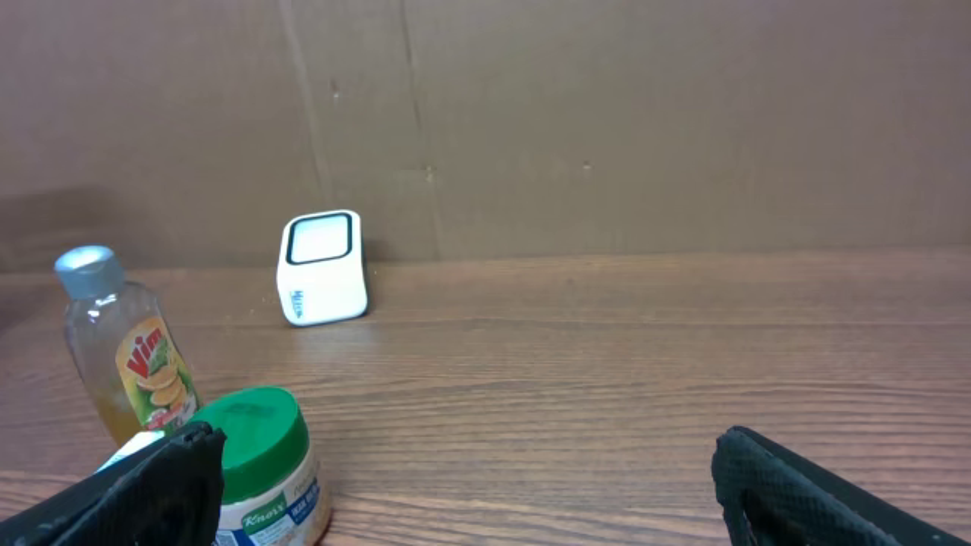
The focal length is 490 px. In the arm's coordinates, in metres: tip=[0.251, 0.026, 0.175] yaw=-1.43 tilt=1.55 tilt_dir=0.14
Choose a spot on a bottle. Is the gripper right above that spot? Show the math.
Bottle: at (132, 370)
Where the gripper would land: below the image
Error right in the image ≈ -0.244 m
Error up in the image ≈ 0.193 m
Image right, in the arm's axes = (cos(yaw), sin(yaw)) = (cos(-1.43), sin(-1.43)) = (0.140, -0.990)
Image up, in the arm's axes = (-sin(yaw), cos(yaw)) = (0.990, 0.140)
Move = error right · image right + error up · image up = -0.244 · (0.140, -0.990) + 0.193 · (0.990, 0.140) = (0.157, 0.269) m
New position = tip + move = (0.251, 0.026) + (0.157, 0.269) = (0.408, 0.295) m
Length of the move = √(0.157² + 0.269²) = 0.311 m
Lined up (within 0.02 m)? 0.311 ≥ 0.02, so no
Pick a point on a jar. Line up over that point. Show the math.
Jar: at (275, 513)
Where the gripper would land: below the image
Error right in the image ≈ -0.124 m
Error up in the image ≈ 0.107 m
Image right, in the arm's axes = (cos(yaw), sin(yaw)) = (cos(-1.43), sin(-1.43)) = (0.140, -0.990)
Image up, in the arm's axes = (-sin(yaw), cos(yaw)) = (0.990, 0.140)
Move = error right · image right + error up · image up = -0.124 · (0.140, -0.990) + 0.107 · (0.990, 0.140) = (0.089, 0.138) m
New position = tip + move = (0.251, 0.026) + (0.089, 0.138) = (0.340, 0.164) m
Length of the move = √(0.089² + 0.138²) = 0.164 m
Lined up before moving (within 0.02 m)? 0.164 ≥ 0.02, so no
